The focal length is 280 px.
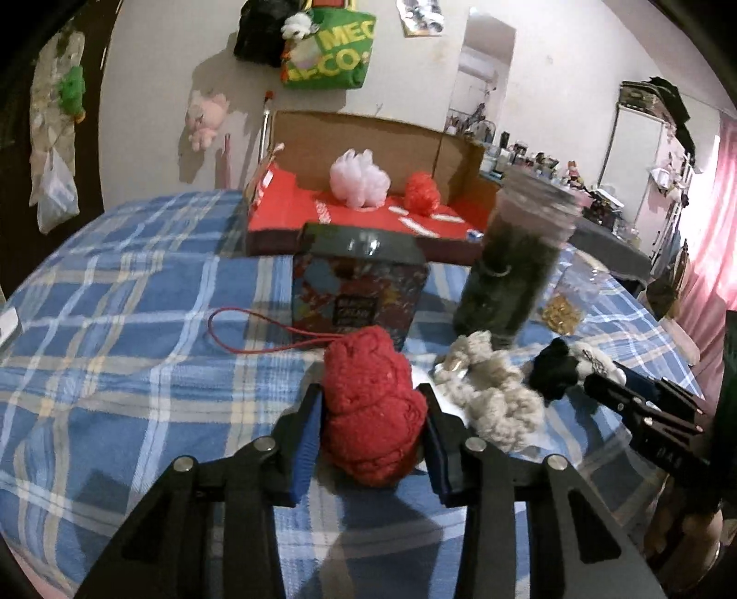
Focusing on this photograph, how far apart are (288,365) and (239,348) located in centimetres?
3.6

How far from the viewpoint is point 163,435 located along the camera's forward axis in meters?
0.101

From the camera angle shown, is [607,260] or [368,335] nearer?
[368,335]

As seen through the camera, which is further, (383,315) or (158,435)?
(383,315)

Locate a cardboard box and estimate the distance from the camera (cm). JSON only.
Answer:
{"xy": [369, 138], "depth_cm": 39.3}

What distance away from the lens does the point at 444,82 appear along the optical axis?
0.941 m

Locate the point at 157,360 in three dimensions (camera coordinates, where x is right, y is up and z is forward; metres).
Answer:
(-0.127, -0.024, 0.134)

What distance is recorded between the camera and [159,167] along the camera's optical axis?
36.14 inches

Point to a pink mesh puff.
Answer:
(359,179)

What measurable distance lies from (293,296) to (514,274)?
132mm

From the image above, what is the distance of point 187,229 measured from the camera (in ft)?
0.893

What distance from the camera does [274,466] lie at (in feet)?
0.238

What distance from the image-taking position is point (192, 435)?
10.8 cm

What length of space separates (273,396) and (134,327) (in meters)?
0.120

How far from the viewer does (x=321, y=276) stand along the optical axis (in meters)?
0.136

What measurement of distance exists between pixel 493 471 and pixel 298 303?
0.120m

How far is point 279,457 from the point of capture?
74mm

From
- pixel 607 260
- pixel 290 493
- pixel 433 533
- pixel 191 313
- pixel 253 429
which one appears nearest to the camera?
pixel 290 493

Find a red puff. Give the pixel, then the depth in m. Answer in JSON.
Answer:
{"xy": [421, 194], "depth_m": 0.400}

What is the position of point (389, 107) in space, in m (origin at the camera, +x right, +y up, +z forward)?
(0.093, 0.960, 1.008)

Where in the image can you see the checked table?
(115, 295)

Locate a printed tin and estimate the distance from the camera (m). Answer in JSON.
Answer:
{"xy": [359, 285], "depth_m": 0.142}

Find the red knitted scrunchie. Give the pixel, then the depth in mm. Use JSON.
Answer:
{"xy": [373, 405], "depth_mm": 97}
